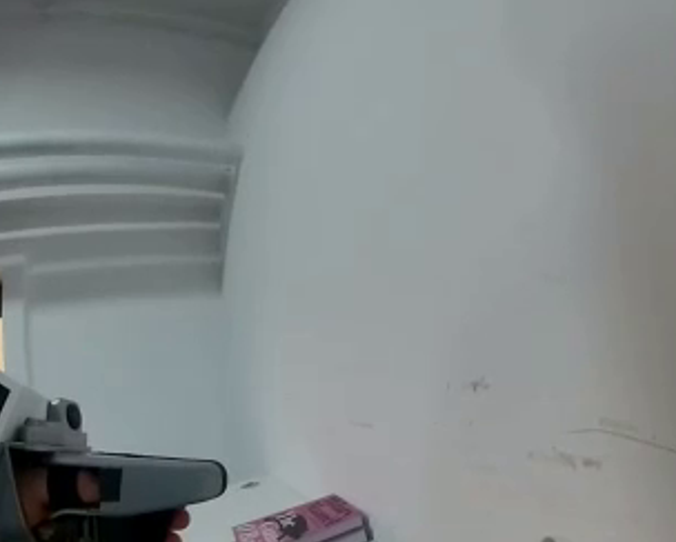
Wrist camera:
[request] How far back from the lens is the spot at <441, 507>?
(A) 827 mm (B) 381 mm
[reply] (B) 381 mm
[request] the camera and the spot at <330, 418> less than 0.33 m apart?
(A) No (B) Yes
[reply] (A) No
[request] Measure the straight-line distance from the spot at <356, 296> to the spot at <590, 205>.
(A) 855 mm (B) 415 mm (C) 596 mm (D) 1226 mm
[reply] (B) 415 mm
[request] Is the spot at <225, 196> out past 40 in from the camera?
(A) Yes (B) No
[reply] (A) Yes
